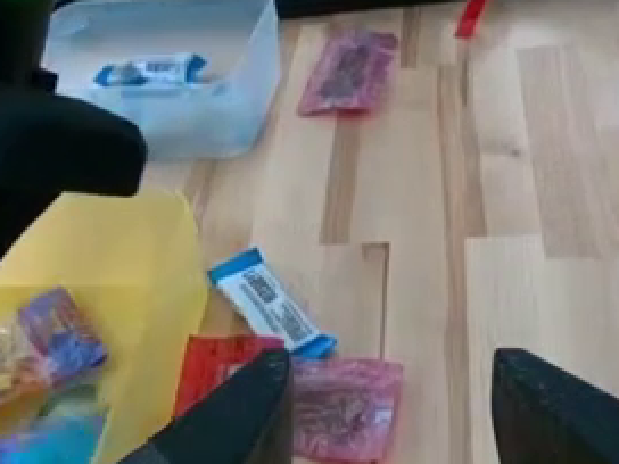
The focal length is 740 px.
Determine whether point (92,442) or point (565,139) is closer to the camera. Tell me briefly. The nearer one is point (92,442).
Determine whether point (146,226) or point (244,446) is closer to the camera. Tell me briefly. The nearer one is point (244,446).
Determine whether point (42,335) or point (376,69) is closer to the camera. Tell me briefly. The nearer one is point (42,335).
